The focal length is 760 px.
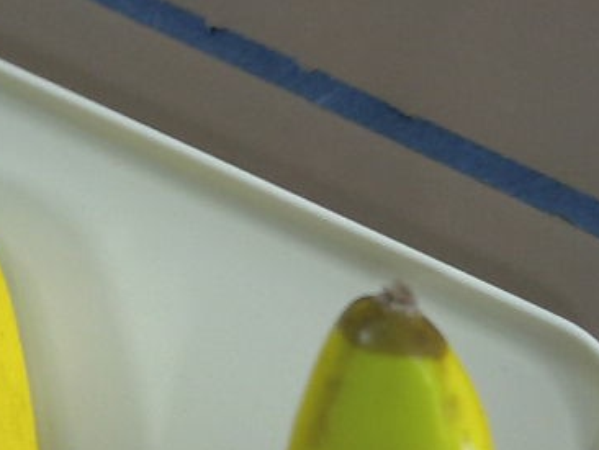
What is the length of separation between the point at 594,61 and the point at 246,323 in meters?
0.127

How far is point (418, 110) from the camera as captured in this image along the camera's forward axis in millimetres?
223

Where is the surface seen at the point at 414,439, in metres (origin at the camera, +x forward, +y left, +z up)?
(0.145, -0.022, -0.040)

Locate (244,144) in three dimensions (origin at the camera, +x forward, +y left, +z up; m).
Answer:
(0.227, 0.016, 0.024)

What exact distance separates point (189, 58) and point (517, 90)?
9.9 centimetres

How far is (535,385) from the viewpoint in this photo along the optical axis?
0.701ft

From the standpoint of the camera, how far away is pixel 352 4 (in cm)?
22.6

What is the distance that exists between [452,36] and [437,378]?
0.114 m

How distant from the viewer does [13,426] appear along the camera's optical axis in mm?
205

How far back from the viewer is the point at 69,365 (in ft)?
0.750

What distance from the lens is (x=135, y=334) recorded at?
0.744 feet

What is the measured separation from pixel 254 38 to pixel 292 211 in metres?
0.054

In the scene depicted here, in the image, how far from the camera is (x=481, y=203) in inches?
8.66

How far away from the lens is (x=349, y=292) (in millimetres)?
220

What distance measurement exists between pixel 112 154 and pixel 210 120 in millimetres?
31

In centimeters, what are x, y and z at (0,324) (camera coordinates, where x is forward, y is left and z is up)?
(21.0, 8.1, -2.7)

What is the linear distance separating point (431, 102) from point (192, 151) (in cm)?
7.2

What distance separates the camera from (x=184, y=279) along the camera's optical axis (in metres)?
0.226
